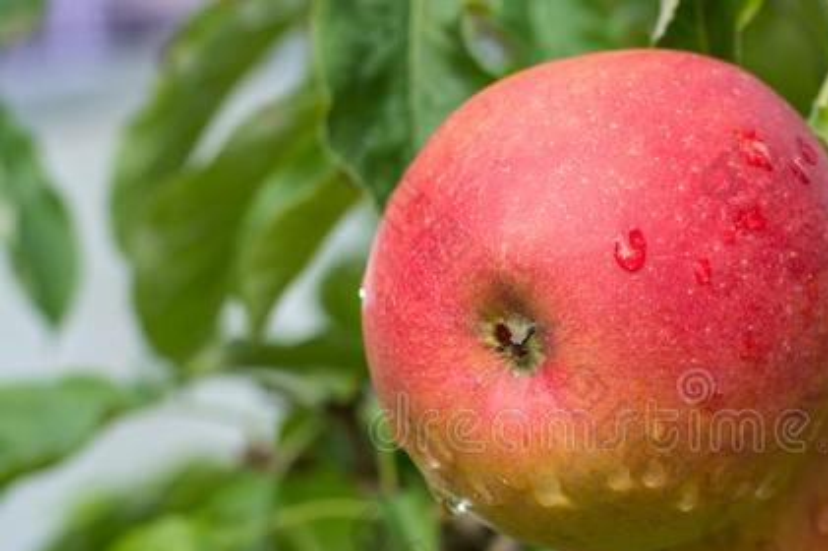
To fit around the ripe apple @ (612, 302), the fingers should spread 3 in.
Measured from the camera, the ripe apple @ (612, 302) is 16 in away.
